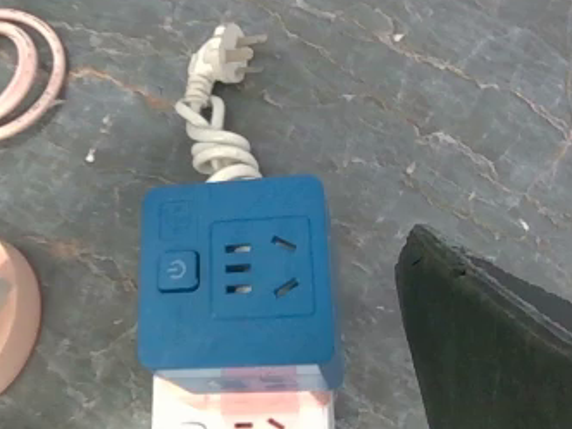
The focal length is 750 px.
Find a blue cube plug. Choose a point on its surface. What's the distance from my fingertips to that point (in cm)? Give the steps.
Where the fingertips would meet: pixel (181, 239), depth ≈ 15.0 cm
Blue cube plug: pixel (236, 290), depth ≈ 22.5 cm
Ahead = object depth - fingertip depth = 22.5 - 15.0 = 7.5 cm
Right of the fingertips ≈ 1.6 cm
Down from the fingertips ≈ 2.4 cm
Distance = √(ahead² + right² + down²) = √(7.5² + 1.6² + 2.4²) = 8.0 cm
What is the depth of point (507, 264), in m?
0.35
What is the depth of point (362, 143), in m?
0.39
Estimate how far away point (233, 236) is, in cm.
23.2
